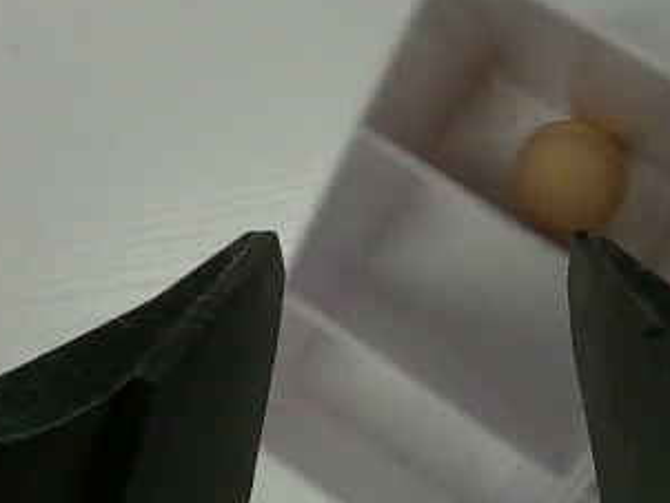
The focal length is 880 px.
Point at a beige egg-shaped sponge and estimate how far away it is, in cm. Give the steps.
Pixel: (569, 160)
Opposite edges: (570, 120), (570, 233)
Size in pixels = 233 − 120 = 113 px
Real size ≈ 3.7 cm
Depth = focal length × real size ÷ size in pixels = 880 × 3.7 ÷ 113 = 28.8 cm
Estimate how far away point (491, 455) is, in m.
0.312
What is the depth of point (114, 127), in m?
0.344
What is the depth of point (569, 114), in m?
0.309
